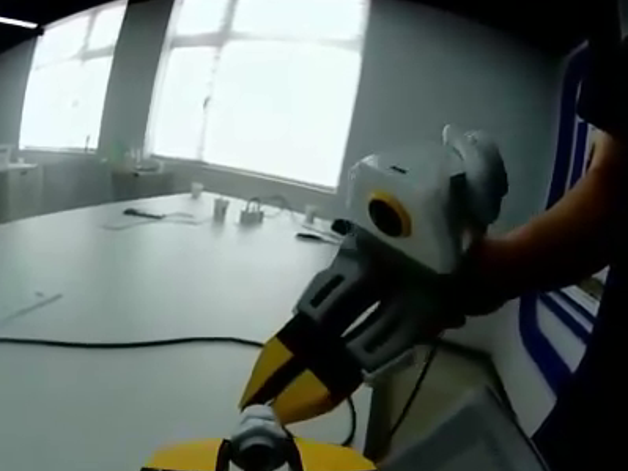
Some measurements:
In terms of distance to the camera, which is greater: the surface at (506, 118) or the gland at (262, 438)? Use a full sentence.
Between the surface at (506, 118) and the gland at (262, 438), the object deeper in the scene is the surface at (506, 118).
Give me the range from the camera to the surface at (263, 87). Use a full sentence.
The surface at (263, 87) appears at a camera distance of 250 cm.
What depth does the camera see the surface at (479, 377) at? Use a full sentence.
Along the camera's viewing axis, the surface at (479, 377) is 215 cm out.
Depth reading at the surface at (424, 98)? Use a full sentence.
Measured from the camera, the surface at (424, 98) is 220 cm away.
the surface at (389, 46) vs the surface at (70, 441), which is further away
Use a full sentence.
Out of the surface at (389, 46) and the surface at (70, 441), the one further from the camera is the surface at (389, 46).
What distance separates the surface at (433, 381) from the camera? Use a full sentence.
The z-distance from the camera to the surface at (433, 381) is 197 cm.
